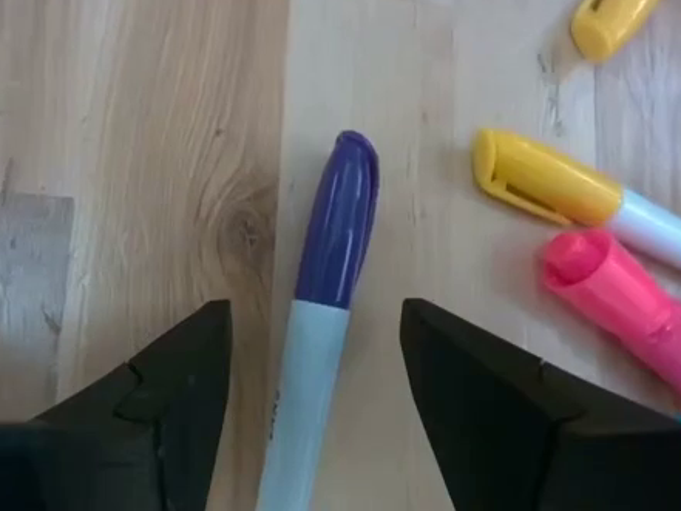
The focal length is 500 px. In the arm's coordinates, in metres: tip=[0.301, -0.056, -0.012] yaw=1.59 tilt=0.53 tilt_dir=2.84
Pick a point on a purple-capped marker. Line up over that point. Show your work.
Purple-capped marker: at (338, 232)
Spot straight below the gripper: (321, 325)
Error right in the picture ≈ 0.002 m
Error up in the picture ≈ 0.019 m
Picture right, in the arm's axes = (cos(yaw), sin(yaw)) = (cos(1.59), sin(1.59)) = (-0.019, 1.000)
Picture up, in the arm's axes = (-sin(yaw), cos(yaw)) = (-1.000, -0.019)
Move = error right * picture right + error up * picture up = 0.002 * (-0.019, 1.000) + 0.019 * (-1.000, -0.019) = (-0.019, 0.002) m
Goal = tip + move = (0.301, -0.056) + (-0.019, 0.002) = (0.282, -0.054) m
Length of the move = sqrt((-0.019)^2 + 0.002^2) = 0.019 m
Lined up before moving (within 0.02 m)? 0.019 < 0.02, so yes
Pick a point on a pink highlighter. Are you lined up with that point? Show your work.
Pink highlighter: at (596, 277)
Spot straight below the gripper: (321, 325)
Error right in the picture ≈ 0.063 m
Error up in the picture ≈ 0.010 m
Picture right, in the arm's axes = (cos(yaw), sin(yaw)) = (cos(1.59), sin(1.59)) = (-0.019, 1.000)
Picture up, in the arm's axes = (-sin(yaw), cos(yaw)) = (-1.000, -0.019)
Move = error right * picture right + error up * picture up = 0.063 * (-0.019, 1.000) + 0.010 * (-1.000, -0.019) = (-0.011, 0.063) m
Goal = tip + move = (0.301, -0.056) + (-0.011, 0.063) = (0.290, 0.007) m
Length of the move = sqrt((-0.011)^2 + 0.063^2) = 0.064 m
Lined up (within 0.02 m)? 0.064 >= 0.02, so no
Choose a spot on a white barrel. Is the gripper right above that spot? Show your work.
White barrel: at (653, 232)
Spot straight below the gripper: (321, 325)
Error right in the picture ≈ 0.085 m
Error up in the picture ≈ 0.021 m
Picture right, in the arm's axes = (cos(yaw), sin(yaw)) = (cos(1.59), sin(1.59)) = (-0.019, 1.000)
Picture up, in the arm's axes = (-sin(yaw), cos(yaw)) = (-1.000, -0.019)
Move = error right * picture right + error up * picture up = 0.085 * (-0.019, 1.000) + 0.021 * (-1.000, -0.019) = (-0.023, 0.085) m
Goal = tip + move = (0.301, -0.056) + (-0.023, 0.085) = (0.278, 0.029) m
Length of the move = sqrt((-0.023)^2 + 0.085^2) = 0.088 m
Lined up (within 0.02 m)? 0.088 >= 0.02, so no
